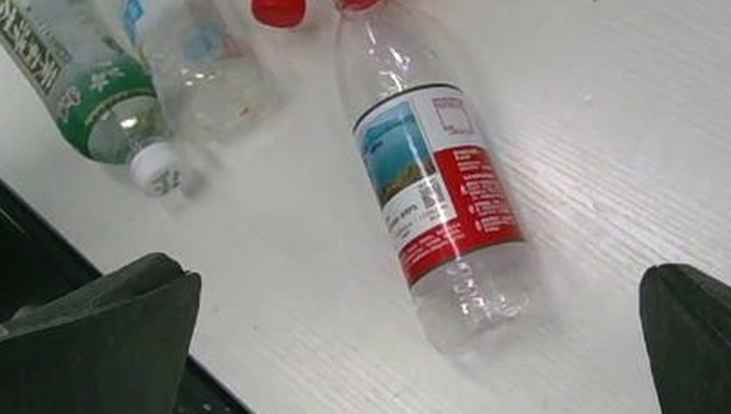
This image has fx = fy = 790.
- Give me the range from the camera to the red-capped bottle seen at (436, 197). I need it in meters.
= 0.373
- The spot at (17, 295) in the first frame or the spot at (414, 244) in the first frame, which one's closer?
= spot at (414, 244) in the first frame
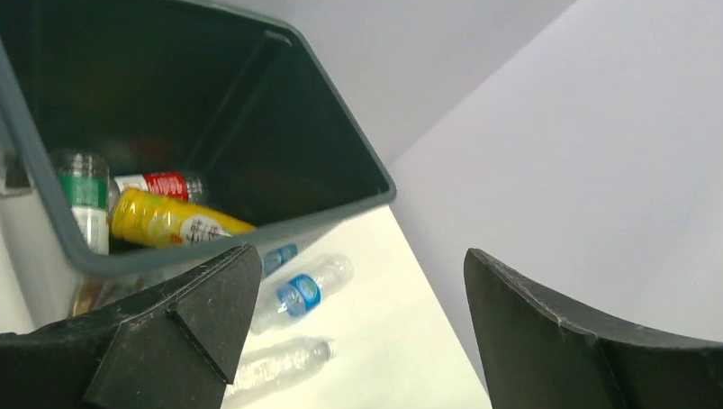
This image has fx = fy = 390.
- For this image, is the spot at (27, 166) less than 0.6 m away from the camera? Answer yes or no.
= yes
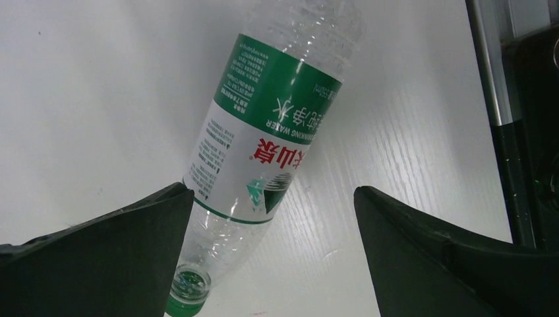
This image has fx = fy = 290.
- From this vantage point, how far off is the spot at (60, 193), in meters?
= 0.231
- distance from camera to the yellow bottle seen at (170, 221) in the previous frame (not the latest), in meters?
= 0.465
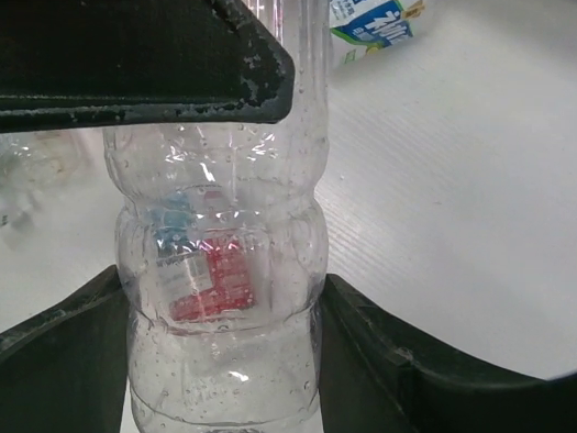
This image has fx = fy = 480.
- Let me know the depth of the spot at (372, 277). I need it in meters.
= 0.361
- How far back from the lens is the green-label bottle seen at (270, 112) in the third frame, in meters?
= 0.139
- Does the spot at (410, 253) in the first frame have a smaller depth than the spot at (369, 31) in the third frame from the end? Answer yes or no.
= yes
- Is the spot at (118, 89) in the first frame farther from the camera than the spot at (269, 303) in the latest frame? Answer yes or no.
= yes
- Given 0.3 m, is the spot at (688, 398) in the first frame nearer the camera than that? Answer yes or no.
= yes
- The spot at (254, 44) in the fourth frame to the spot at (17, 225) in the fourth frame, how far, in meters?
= 0.374
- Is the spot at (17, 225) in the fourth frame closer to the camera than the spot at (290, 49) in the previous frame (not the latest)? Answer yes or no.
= no
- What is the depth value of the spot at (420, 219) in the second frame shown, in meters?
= 1.016
